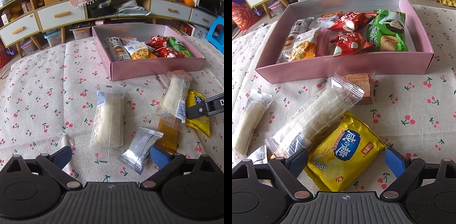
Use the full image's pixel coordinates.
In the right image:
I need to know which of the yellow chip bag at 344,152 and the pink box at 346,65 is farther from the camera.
The pink box
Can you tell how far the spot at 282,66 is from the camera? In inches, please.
About 7.5 inches
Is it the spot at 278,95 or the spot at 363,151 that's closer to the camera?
The spot at 363,151
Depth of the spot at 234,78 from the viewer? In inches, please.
About 11.1 inches
